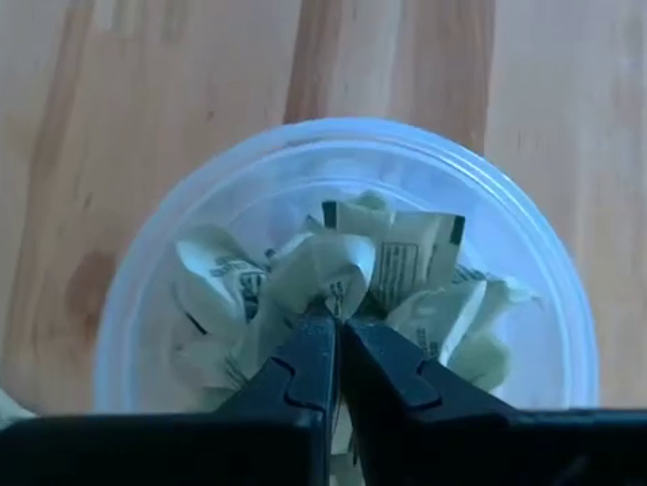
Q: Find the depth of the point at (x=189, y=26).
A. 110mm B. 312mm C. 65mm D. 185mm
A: D. 185mm
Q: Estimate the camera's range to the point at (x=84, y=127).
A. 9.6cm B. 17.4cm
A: B. 17.4cm
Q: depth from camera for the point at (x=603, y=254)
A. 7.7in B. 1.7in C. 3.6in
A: A. 7.7in
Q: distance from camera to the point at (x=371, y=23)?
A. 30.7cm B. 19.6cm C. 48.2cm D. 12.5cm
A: B. 19.6cm
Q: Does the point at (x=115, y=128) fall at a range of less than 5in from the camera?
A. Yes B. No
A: B. No
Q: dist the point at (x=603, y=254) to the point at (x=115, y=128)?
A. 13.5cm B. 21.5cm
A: B. 21.5cm
